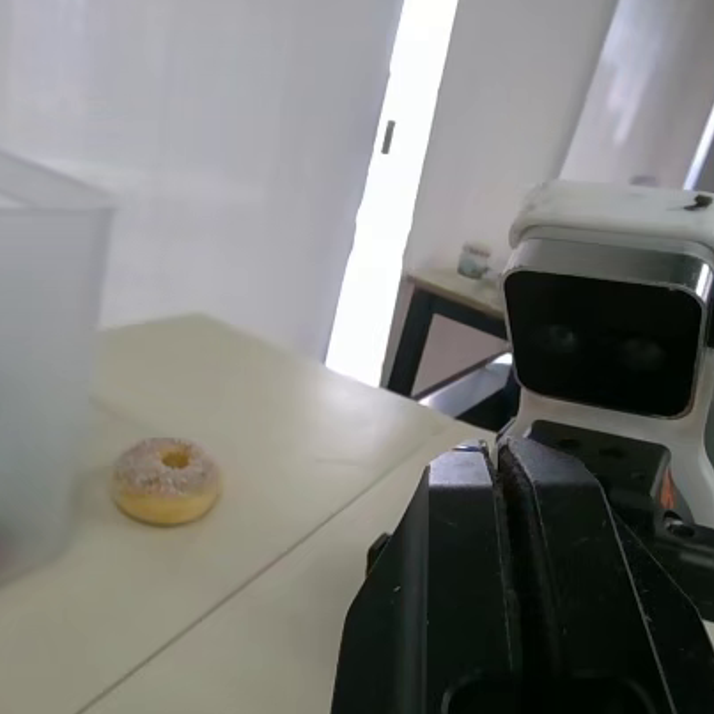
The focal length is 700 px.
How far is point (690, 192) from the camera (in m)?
0.142
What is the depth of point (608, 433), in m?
0.170
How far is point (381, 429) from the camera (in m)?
0.736
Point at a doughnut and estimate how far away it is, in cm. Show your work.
Position in the image: (167, 481)
Edges: (112, 481), (220, 481)
Span in the image = 220 - 112 = 108 px
Actual span ~ 7.4 cm
Depth = focal length * actual span / span in the image = 700 * 7.4 / 108 = 48.0 cm
